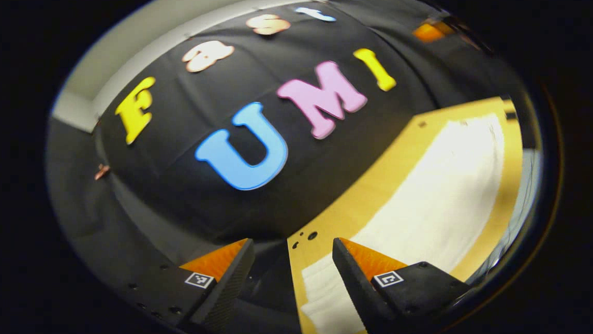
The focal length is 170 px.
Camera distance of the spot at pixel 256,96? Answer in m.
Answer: 0.543 m
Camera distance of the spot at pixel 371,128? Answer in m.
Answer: 0.686 m
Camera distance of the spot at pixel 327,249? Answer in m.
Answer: 0.531 m
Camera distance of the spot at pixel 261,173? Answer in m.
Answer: 0.607 m
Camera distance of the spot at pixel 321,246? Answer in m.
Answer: 0.576 m
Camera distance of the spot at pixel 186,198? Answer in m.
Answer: 0.560 m
